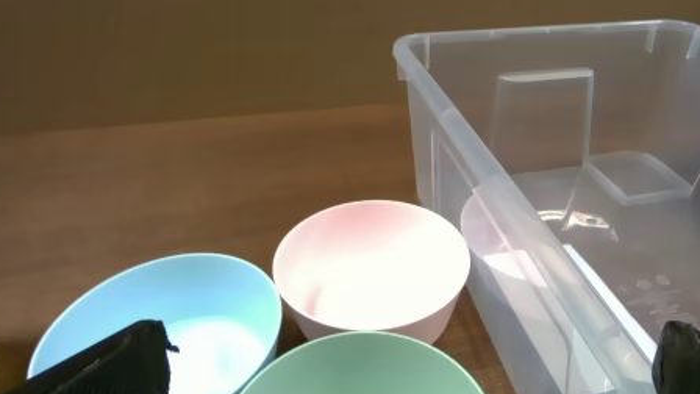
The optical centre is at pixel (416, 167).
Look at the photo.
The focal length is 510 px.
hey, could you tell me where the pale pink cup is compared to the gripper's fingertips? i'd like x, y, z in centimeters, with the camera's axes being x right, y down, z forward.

(-3.1, 3.7, 26.2)

